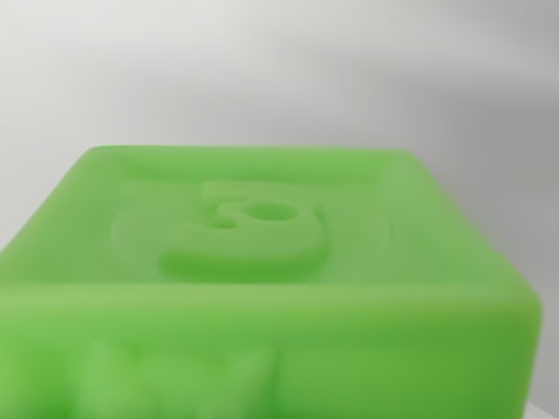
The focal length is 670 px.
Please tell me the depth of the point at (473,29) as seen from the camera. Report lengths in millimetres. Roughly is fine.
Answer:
about 244mm
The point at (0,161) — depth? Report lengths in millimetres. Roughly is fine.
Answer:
about 259mm
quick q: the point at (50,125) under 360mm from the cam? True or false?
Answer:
true
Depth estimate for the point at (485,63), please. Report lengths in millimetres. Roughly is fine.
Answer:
about 248mm
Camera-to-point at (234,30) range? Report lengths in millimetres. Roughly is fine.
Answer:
about 244mm
